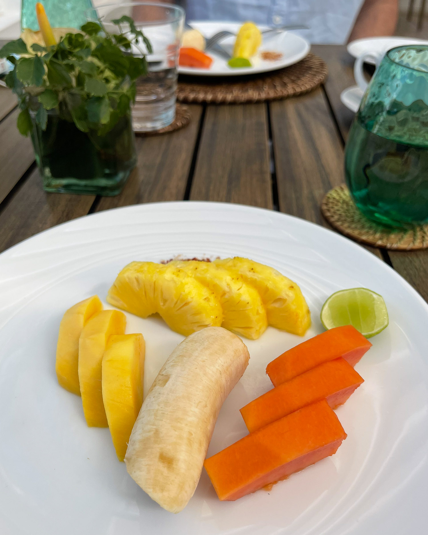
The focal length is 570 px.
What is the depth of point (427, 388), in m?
0.552
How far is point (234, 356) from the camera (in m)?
0.553
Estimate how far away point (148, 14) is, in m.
0.879
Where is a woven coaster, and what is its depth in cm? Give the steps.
Location: (255, 84)
Edge pixels: (177, 96), (325, 74)
Size in the image = √((325 - 177)² + (96 - 74)²) = 150 px
True size ≈ 27.0 cm
Depth = focal length × true size / size in the image = 570 × 27.0 / 150 = 102.6 cm
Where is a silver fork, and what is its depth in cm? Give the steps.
Location: (265, 34)
Edge pixels: (207, 41), (308, 26)
Size in the image = √((308 - 207)² + (41 - 26)²) = 102 px
True size ≈ 19.5 cm
Depth = focal length × true size / size in the image = 570 × 19.5 / 102 = 109.0 cm
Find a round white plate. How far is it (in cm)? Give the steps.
Location: (271, 43)
Edge pixels: (178, 68), (310, 48)
Size in the image = √((310 - 178)² + (68 - 48)²) = 134 px
True size ≈ 25.6 cm
Depth = focal length × true size / size in the image = 570 × 25.6 / 134 = 108.9 cm
